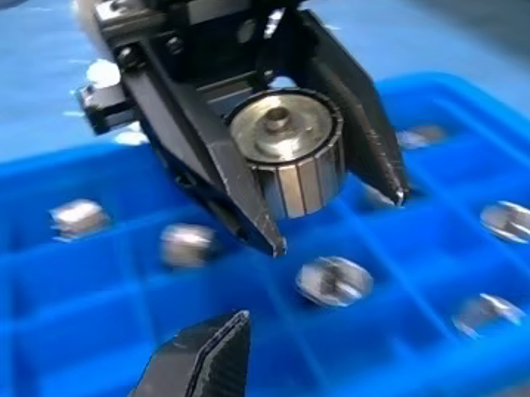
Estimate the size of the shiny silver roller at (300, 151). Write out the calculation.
Physical span ≈ 3.7 cm
Edge pixels: (269, 92), (327, 203)
Apparent span = sqrt((327 - 269)^2 + (203 - 92)^2) = 125 px
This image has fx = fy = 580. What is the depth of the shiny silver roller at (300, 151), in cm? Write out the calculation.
Depth = focal length * physical span / apparent span = 580 * 3.7 / 125 = 17.2 cm
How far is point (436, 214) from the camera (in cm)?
30.1
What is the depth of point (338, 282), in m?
0.266
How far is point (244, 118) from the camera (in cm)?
16.6
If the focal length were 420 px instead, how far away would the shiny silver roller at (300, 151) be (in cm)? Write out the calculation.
Depth = focal length * physical span / apparent span = 420 * 3.7 / 125 = 12.4 cm
